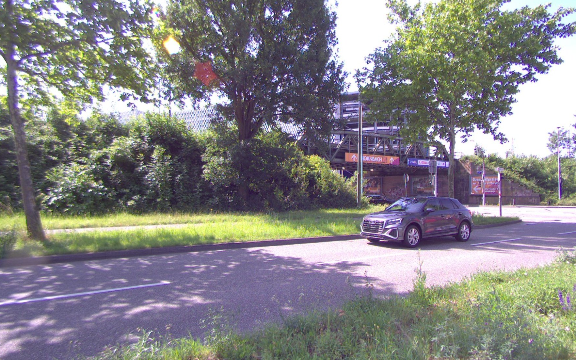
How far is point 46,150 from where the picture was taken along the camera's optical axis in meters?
20.6

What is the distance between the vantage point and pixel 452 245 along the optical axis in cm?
907

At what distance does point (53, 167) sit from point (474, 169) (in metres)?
49.4

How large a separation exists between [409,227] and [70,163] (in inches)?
781

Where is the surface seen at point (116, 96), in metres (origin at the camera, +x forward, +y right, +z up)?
(10.22, -5.36, 2.51)

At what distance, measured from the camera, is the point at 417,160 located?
4405 centimetres

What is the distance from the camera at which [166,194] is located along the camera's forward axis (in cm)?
2014

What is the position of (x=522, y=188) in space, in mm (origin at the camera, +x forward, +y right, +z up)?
(43935, 32731, -1138)

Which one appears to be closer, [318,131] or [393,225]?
[393,225]

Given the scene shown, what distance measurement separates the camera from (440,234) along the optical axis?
11.7 m

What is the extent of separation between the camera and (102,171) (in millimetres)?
20250

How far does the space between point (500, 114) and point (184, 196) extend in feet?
67.8

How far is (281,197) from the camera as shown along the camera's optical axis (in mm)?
24418

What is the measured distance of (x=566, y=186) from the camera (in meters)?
44.2

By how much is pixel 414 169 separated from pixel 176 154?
39.0m

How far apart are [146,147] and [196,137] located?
3833mm

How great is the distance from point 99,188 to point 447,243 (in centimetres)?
1879

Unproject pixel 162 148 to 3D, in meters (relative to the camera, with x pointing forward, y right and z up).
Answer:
(24.14, -9.27, 2.22)

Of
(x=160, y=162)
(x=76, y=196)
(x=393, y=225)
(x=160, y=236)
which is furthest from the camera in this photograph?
(x=160, y=162)

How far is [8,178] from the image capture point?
18.0m

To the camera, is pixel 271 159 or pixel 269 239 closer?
pixel 269 239

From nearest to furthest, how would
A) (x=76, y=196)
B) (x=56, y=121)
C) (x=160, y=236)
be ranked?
1. (x=160, y=236)
2. (x=76, y=196)
3. (x=56, y=121)
